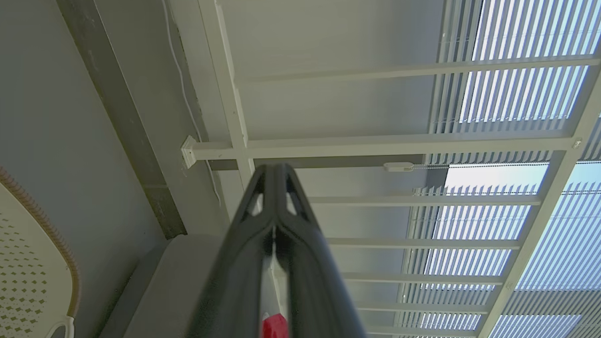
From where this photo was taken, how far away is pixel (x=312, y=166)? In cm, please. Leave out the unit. 114.9
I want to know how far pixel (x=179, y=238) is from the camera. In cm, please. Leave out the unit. 76.9
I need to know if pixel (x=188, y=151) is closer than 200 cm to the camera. yes
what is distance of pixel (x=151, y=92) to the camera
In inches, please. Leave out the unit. 29.1
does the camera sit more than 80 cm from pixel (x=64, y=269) no
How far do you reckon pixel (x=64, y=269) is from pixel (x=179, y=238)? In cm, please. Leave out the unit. 36.9
